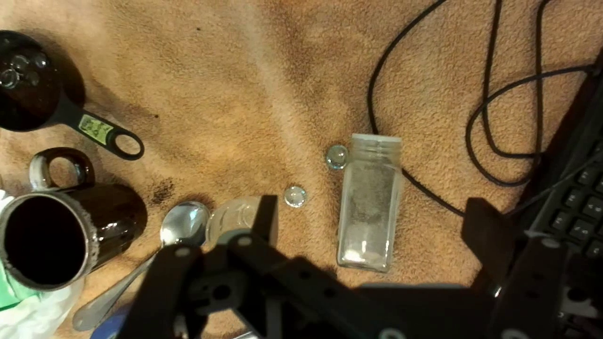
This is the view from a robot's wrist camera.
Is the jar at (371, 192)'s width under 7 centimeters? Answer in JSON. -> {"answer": true}
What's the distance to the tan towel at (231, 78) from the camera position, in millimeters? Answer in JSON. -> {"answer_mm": 305}
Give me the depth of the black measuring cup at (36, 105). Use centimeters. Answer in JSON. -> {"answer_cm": 32.3}
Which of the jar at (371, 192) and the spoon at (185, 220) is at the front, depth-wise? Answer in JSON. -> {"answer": "jar"}
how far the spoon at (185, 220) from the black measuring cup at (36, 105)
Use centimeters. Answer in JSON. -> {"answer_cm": 17.9}
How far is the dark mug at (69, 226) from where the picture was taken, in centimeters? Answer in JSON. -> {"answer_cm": 27.0}
